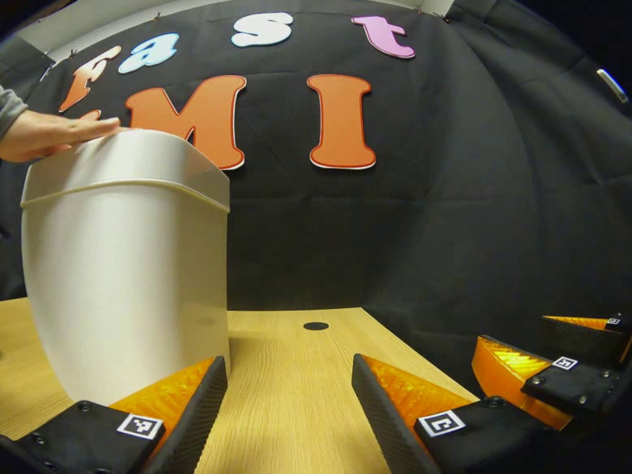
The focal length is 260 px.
Query: How far away does the spot at pixel (172, 280) sit from the point where this was shot, in inches? A rough figure will do. Reply in plain English.
Result: About 7 inches.
Query: How far away does the spot at pixel (230, 306) sit from the point where this was shot, in inches? A rough figure will do. Reply in plain English.
Result: About 25 inches.
Query: How far away does the spot at pixel (122, 309) sit from the point where this was shot, in inches? A rough figure will do. Reply in plain English.
Result: About 6 inches.
Query: How far away does the spot at pixel (399, 375) sit from the point where this was shot, in inches? A rough figure will do. Reply in plain English.
Result: About 4 inches.
Query: How far away does the spot at pixel (405, 244) sit from the point where this was shot, in inches? A rough figure will do. Reply in plain English.
Result: About 26 inches.
